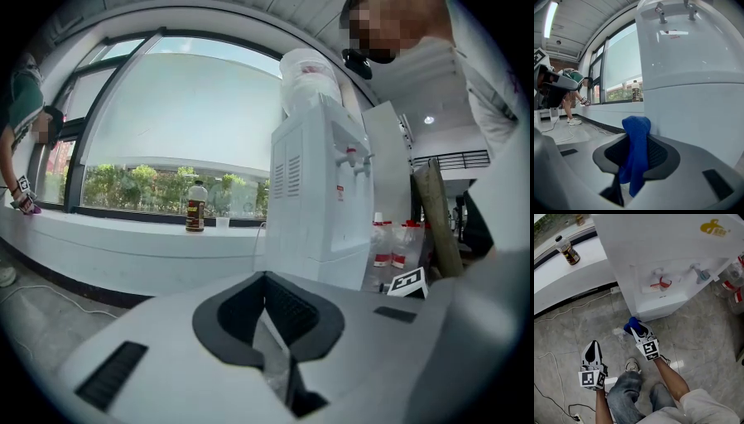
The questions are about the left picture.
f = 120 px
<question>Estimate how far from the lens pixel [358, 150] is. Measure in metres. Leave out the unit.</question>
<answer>0.337</answer>
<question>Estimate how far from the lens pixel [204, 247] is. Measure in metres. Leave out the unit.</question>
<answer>0.480</answer>
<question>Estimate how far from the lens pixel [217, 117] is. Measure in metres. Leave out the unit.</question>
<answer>0.798</answer>
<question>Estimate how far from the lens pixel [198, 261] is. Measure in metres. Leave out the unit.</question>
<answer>0.472</answer>
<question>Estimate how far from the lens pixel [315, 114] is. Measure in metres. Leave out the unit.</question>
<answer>0.269</answer>
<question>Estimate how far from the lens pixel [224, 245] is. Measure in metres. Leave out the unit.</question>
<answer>0.516</answer>
